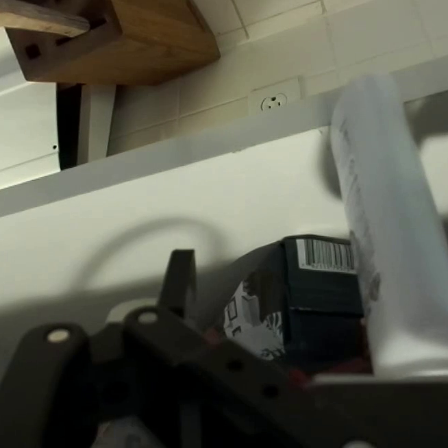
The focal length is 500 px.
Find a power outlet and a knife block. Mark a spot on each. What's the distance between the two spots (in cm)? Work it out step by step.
Power outlet: pixel (275, 94), depth: about 65.4 cm
Knife block: pixel (147, 42), depth: about 50.4 cm
Gap in the image plane: about 14.1 cm
Depth gap = 65.4 - 50.4 = 15.0 cm
Straight-line distance = sqrt(gap in the image plane^2 + depth gap^2) = sqrt(14.1^2 + 15.0^2) = 20.6 cm
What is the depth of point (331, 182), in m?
0.23
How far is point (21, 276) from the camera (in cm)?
29.5
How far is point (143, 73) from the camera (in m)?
0.64
